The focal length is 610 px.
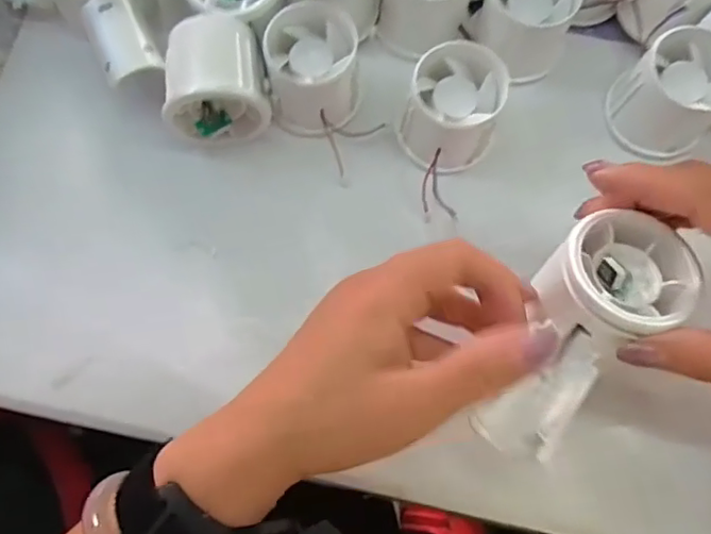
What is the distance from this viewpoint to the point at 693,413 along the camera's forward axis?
329mm

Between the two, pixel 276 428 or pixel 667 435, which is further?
pixel 667 435

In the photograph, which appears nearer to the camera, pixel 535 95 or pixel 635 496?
pixel 635 496

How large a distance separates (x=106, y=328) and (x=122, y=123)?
12.6 cm

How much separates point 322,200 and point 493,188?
10.0 centimetres

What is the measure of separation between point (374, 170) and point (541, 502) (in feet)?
0.668

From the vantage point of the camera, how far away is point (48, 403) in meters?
0.315

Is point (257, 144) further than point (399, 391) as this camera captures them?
Yes

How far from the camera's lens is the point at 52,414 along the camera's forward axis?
31.7cm

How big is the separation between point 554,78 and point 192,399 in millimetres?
286

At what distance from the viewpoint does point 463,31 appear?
1.222 ft

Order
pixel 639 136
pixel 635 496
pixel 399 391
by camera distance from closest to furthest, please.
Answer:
pixel 399 391 < pixel 635 496 < pixel 639 136

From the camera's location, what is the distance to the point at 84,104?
1.182 feet

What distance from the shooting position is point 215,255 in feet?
1.129

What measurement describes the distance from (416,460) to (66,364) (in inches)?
7.45

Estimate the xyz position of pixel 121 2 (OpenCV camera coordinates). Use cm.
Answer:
(-13.4, -15.1, 34.1)

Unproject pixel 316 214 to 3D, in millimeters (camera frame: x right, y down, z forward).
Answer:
(-24, -31, 354)

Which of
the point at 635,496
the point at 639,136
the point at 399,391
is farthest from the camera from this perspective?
the point at 639,136

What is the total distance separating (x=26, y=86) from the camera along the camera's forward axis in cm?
35.6

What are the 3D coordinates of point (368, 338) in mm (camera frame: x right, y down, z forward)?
(4, 27, 231)

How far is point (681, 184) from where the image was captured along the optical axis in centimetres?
24.3

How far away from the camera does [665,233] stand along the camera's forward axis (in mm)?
273

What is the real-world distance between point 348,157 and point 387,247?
59mm
